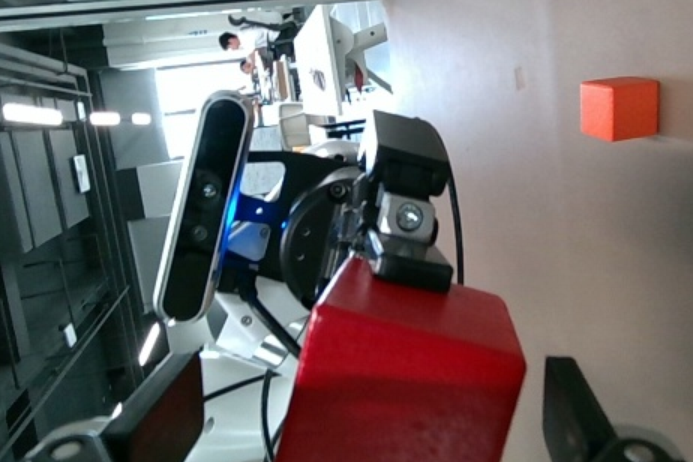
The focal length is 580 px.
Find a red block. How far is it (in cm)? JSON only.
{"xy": [408, 372], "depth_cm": 17.9}
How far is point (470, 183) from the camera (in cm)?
100.2
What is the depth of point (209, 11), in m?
1.23
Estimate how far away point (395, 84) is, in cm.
138.7
